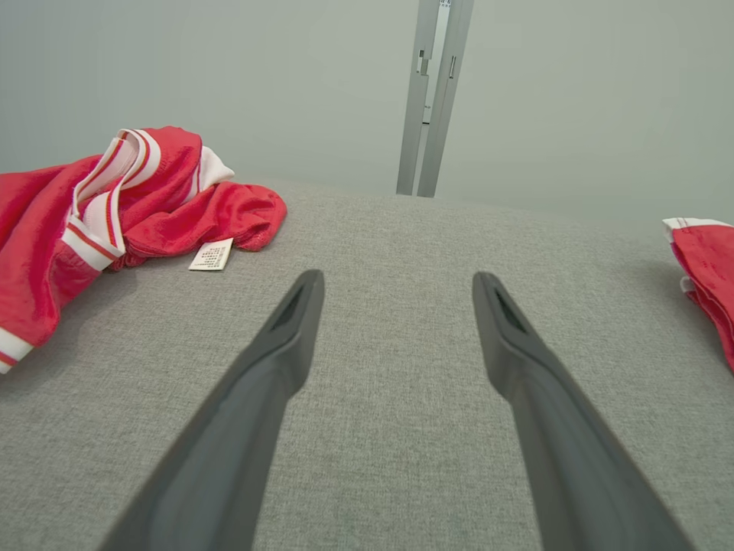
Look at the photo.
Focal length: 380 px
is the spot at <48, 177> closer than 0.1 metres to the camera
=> no
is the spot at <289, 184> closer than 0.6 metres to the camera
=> yes
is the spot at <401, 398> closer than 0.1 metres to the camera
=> no
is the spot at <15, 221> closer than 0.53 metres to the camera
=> yes
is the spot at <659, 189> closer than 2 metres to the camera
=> yes
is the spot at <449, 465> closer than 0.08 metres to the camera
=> no
